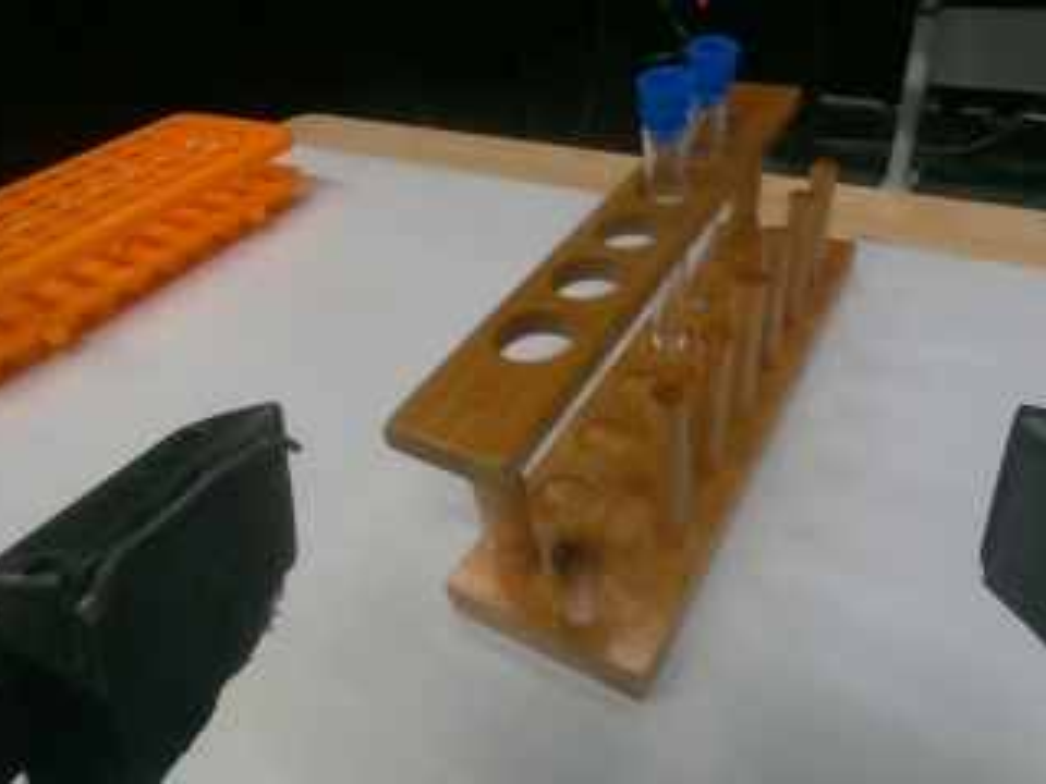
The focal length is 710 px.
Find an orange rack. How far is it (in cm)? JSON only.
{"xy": [57, 249], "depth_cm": 36.1}
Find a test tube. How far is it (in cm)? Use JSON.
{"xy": [665, 83], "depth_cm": 21.9}
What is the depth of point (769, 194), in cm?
44.9
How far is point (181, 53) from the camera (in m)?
1.260
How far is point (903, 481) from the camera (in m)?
0.244
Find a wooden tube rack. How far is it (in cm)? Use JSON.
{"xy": [619, 507], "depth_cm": 23.2}
